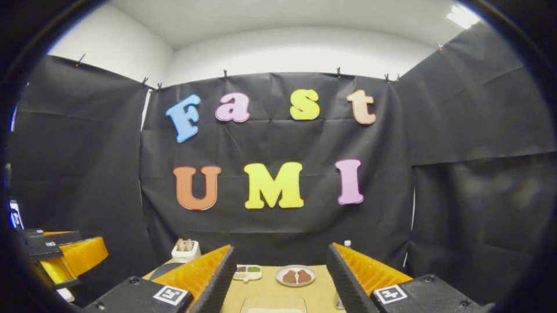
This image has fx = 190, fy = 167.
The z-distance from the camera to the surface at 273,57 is 1604 mm.
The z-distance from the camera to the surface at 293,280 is 700 mm.
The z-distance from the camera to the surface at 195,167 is 1097 mm.
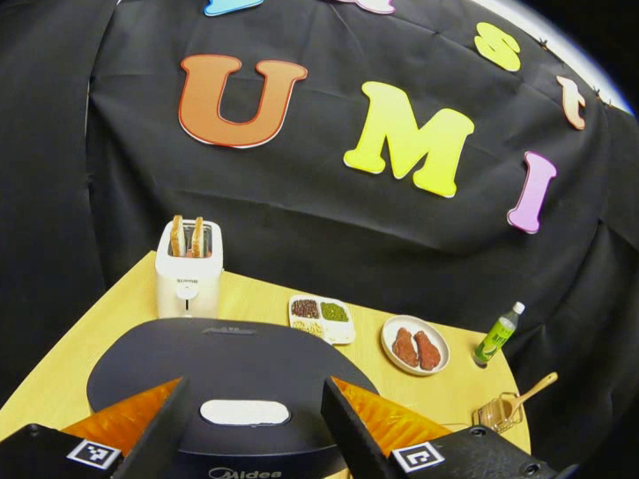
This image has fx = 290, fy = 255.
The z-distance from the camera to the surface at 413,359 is 521 mm.
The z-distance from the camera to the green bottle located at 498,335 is 554 mm.
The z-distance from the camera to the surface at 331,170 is 697 mm.
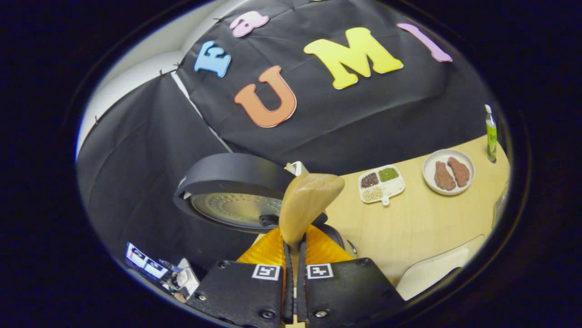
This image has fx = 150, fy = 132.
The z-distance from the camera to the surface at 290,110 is 630 mm.
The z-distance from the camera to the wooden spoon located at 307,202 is 87 mm.
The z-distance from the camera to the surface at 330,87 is 516 mm.
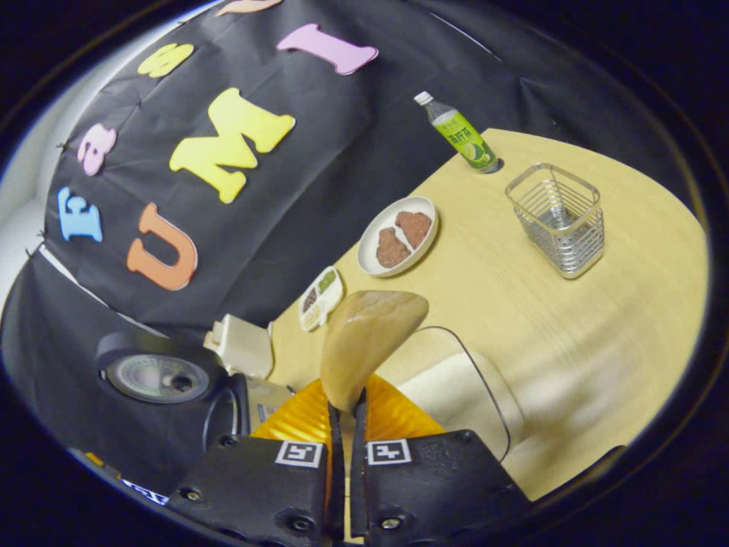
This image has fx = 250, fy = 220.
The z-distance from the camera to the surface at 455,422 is 216 mm.
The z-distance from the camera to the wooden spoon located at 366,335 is 87 mm.
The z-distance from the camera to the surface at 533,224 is 222 mm.
